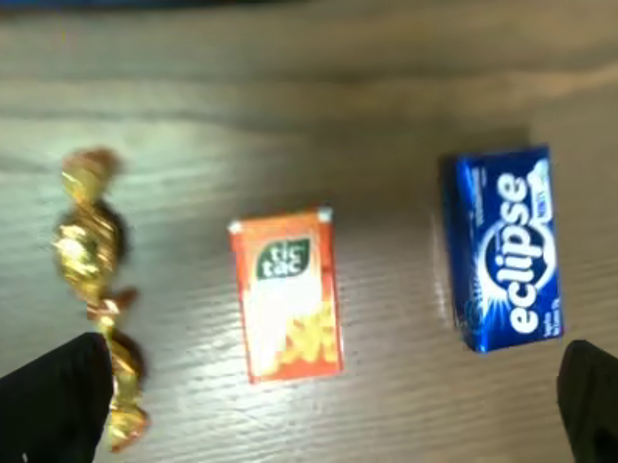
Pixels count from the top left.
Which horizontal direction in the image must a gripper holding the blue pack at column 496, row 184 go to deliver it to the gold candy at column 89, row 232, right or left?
Left
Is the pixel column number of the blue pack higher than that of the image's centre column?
Yes
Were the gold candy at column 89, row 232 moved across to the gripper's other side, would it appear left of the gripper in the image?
No
